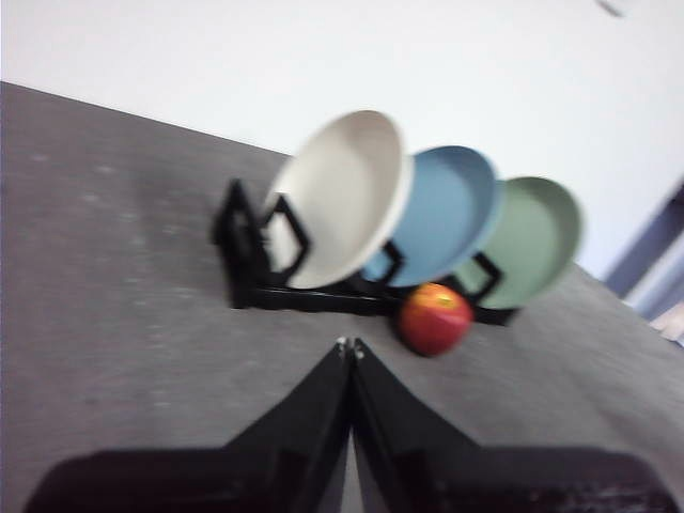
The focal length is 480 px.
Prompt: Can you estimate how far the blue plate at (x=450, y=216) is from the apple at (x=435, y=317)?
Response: 14cm

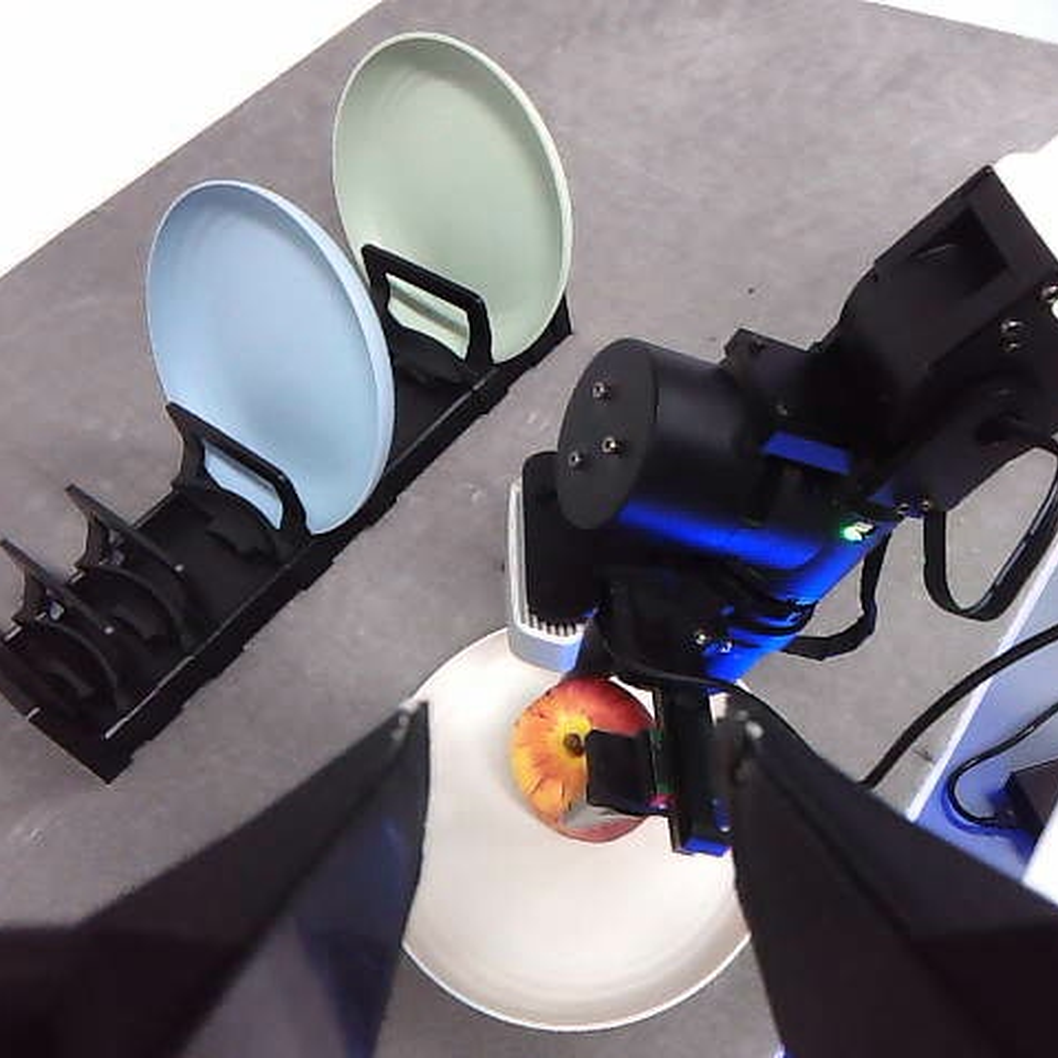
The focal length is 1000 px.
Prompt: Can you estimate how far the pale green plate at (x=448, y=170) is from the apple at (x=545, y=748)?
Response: 38cm

